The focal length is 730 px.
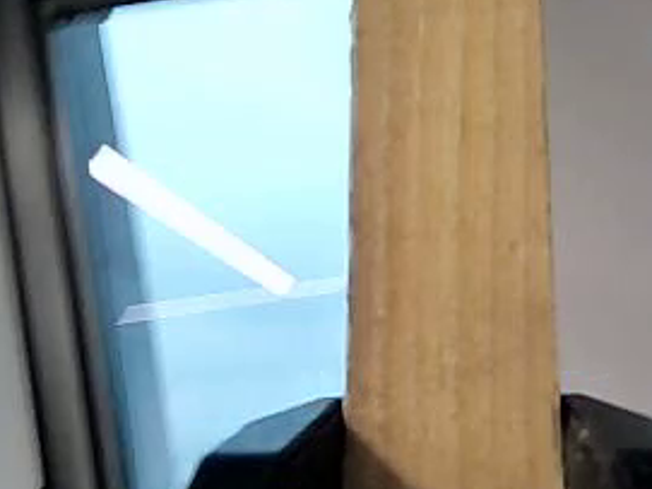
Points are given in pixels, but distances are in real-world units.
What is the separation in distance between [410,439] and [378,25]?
0.057 meters

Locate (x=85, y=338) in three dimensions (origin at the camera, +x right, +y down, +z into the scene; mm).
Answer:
(-481, 201, 1612)

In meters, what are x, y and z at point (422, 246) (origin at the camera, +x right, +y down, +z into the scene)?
(0.012, 0.000, 0.096)

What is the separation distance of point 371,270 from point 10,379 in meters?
1.637

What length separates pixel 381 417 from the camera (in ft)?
0.288

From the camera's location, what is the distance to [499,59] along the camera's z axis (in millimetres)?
103

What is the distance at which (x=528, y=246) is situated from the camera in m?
0.094

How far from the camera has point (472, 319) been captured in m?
0.091

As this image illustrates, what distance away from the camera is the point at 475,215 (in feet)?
0.315

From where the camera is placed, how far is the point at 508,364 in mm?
88

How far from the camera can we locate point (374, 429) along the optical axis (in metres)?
0.087

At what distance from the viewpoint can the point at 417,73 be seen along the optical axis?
10.3 centimetres

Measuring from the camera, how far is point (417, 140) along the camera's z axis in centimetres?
10.0

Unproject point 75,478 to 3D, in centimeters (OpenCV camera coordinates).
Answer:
(-49.4, 47.1, 153.2)
